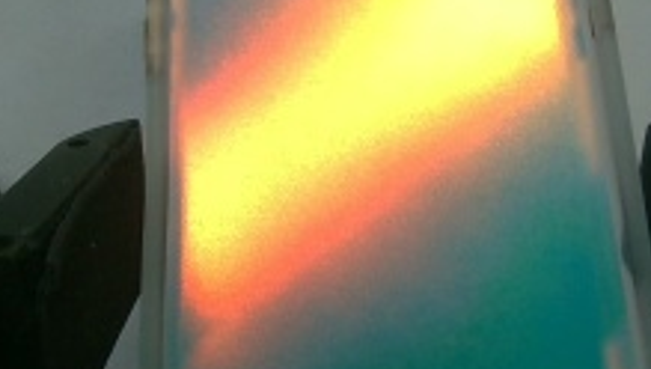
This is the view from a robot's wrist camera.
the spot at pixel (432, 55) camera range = 9.2 centimeters
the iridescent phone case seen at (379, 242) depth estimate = 8.7 centimeters
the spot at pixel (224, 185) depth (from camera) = 8.9 centimeters
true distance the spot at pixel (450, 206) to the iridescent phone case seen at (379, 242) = 1.1 centimeters
